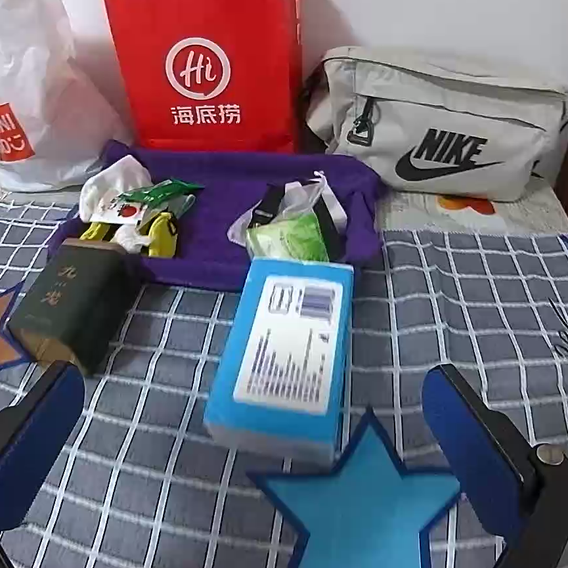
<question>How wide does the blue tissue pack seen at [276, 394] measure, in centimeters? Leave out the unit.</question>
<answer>8.9</answer>
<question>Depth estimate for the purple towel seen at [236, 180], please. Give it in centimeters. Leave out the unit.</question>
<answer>53.8</answer>
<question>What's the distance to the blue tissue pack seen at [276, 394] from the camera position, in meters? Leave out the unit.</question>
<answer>0.260</answer>
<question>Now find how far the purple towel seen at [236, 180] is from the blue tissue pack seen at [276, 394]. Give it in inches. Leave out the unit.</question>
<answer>13.3</answer>
